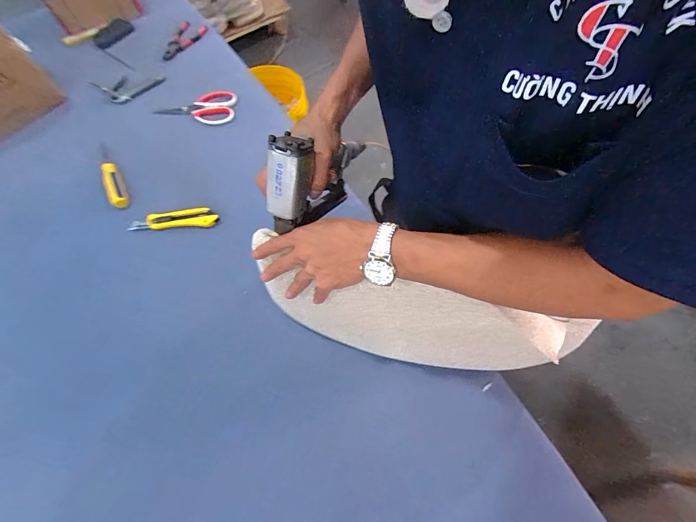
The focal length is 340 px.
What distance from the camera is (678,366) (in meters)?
1.232

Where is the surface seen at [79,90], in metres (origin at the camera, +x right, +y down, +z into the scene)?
(-0.714, -0.452, 0.898)

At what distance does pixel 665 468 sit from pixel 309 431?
1298mm

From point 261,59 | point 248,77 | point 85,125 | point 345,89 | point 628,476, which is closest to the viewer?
point 345,89

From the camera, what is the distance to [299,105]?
138.0cm

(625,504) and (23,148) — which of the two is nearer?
(23,148)

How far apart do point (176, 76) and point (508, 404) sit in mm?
1024

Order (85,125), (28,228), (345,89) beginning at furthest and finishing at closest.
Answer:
(85,125)
(28,228)
(345,89)

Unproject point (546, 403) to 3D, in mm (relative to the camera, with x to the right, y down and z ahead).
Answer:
(744, 533, 1263)

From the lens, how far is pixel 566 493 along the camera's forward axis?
1.527 feet

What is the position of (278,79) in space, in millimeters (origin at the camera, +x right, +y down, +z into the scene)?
(-269, -703, 1307)

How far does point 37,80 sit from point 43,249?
38.2cm

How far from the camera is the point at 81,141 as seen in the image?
82.5cm

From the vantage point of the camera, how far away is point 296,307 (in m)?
0.518

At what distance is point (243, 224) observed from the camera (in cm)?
107.1

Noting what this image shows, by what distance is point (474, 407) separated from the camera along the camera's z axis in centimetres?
51.8

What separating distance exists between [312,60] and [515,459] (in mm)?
2289

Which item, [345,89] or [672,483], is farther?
[672,483]

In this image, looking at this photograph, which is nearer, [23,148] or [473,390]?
[473,390]

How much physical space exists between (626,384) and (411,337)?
1.259 meters

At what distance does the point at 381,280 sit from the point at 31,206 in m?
0.810

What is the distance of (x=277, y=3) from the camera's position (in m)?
1.975

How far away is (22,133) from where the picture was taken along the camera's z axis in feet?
2.438
